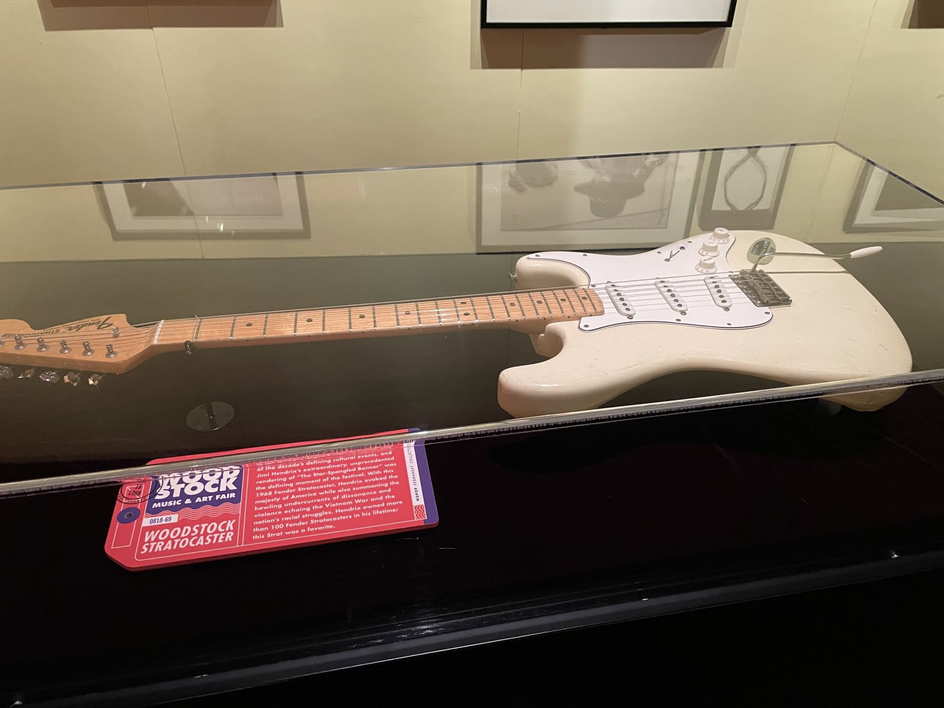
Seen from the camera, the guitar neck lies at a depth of 0.859 m.
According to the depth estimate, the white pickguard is 0.921 m from the camera.
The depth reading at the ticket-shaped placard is 0.852 m.
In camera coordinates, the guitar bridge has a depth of 0.919 m.
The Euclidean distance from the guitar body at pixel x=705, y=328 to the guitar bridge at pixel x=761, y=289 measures 0.103 m.
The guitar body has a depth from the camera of 0.865 m.
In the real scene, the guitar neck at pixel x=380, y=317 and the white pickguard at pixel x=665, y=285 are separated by 0.314 m, point to point.
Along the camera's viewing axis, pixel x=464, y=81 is 1.276 m out.
